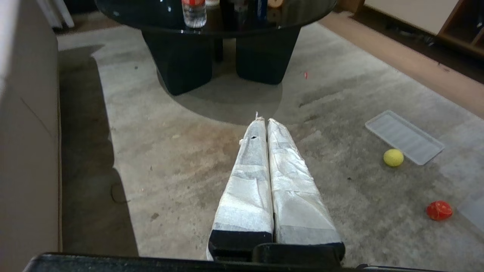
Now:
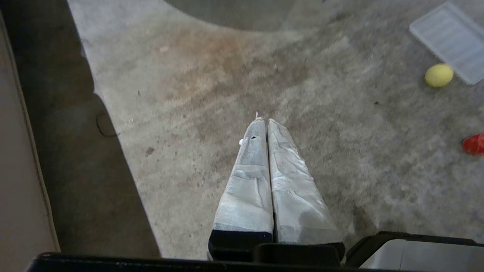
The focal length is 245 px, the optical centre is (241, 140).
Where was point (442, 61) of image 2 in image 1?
[394, 148]
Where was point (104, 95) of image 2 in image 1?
[121, 169]
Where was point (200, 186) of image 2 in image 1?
[198, 249]
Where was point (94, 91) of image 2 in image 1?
[113, 166]
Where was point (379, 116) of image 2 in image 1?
[352, 188]
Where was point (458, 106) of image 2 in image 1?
[415, 182]
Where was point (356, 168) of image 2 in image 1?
[339, 233]
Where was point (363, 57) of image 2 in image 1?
[334, 144]
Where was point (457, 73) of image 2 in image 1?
[408, 157]
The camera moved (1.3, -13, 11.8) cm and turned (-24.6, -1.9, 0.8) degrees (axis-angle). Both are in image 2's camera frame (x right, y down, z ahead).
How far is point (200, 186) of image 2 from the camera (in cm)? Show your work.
In image 1: (198, 249)
Lens distortion: small
Without the rotation = (198, 249) rotated by (24.6, 1.9, -0.8) degrees = (210, 138)
Disparity in y = 138 - 186 = -48 px
Pixels from centre = 138 - 140 = -2 px
Depth = (focal length * move down - pixels from centre * move ahead) / disparity = (245 * (-13) - (-2) * 11.8) / (-48) = (-3185 - (-23.6)) / (-48) = -3161.4 / (-48) = 65.9 cm
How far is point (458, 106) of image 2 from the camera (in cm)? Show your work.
In image 1: (415, 182)
Lens distortion: small
Without the rotation = (415, 182) rotated by (24.6, 1.9, -0.8) degrees = (431, 72)
Disparity in y = 72 - 106 = -34 px
Pixels from centre = 72 - 140 = -68 px
Depth = (focal length * move down - pixels from centre * move ahead) / disparity = (245 * (-13) - (-68) * 11.8) / (-34) = (-3185 - (-802.4)) / (-34) = -2382.6 / (-34) = 70.1 cm
